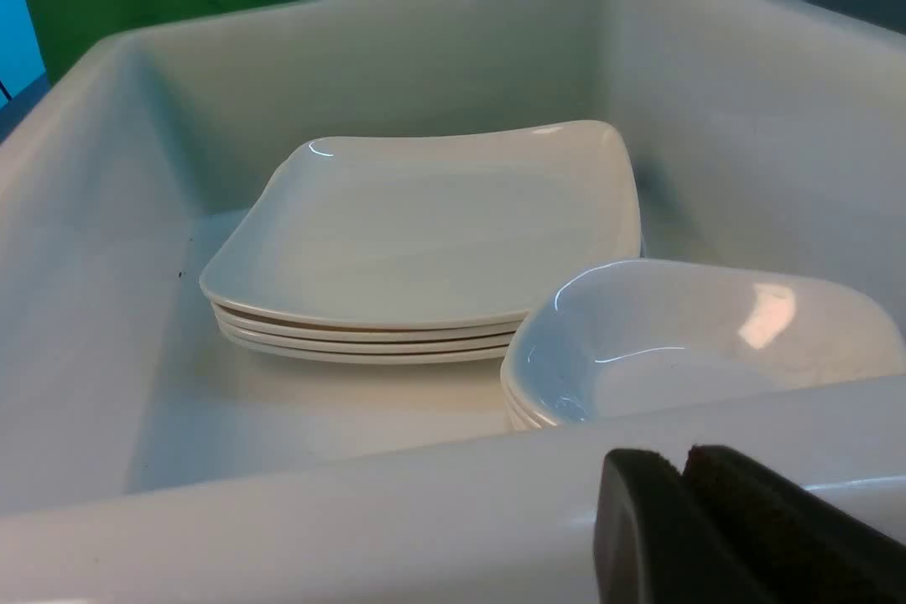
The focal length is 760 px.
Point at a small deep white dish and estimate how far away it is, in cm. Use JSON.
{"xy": [661, 334], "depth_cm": 29.2}
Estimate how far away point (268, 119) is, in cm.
58.2
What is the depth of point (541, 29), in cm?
56.0
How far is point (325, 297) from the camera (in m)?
0.41
